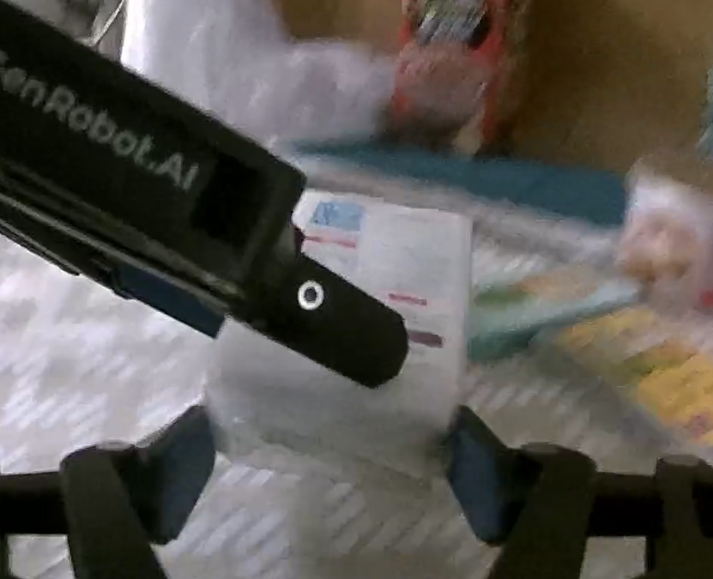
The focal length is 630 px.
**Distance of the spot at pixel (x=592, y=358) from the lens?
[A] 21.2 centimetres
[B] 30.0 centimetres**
A

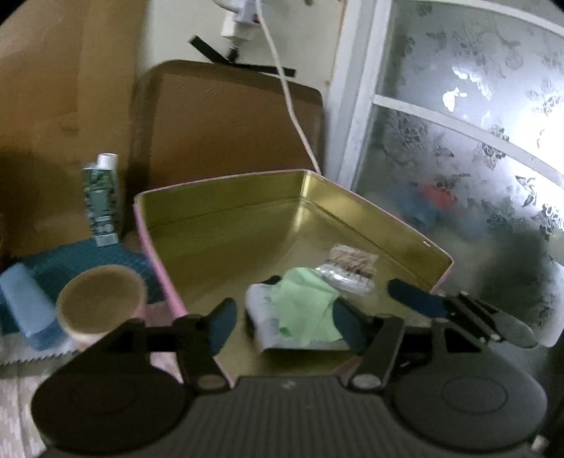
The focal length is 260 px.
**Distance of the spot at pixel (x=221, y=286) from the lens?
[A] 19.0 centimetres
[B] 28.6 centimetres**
B

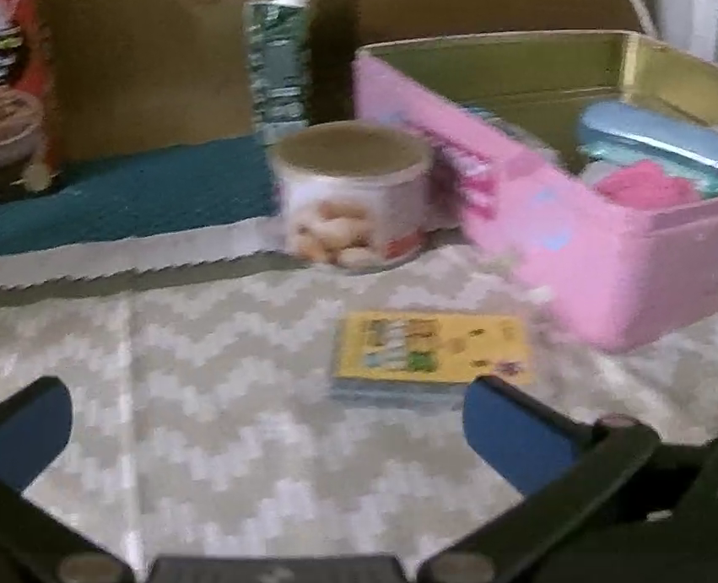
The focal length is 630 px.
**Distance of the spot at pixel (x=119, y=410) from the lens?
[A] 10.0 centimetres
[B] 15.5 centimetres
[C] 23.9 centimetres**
C

